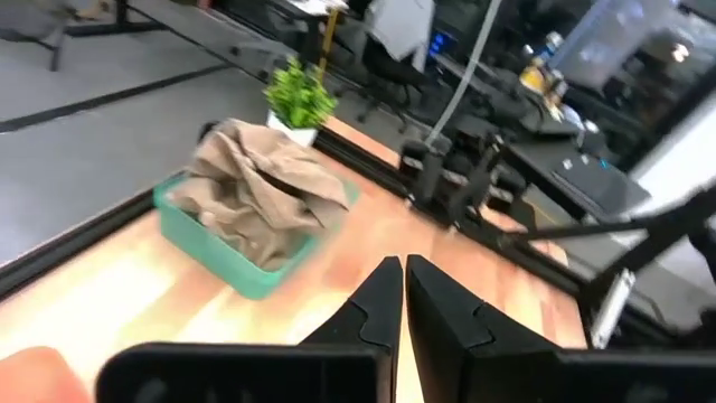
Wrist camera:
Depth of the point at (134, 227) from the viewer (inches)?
18.4 inches.
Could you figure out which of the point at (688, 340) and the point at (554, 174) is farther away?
The point at (554, 174).
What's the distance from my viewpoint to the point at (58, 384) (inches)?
11.3 inches.
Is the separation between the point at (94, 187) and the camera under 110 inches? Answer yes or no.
Yes.
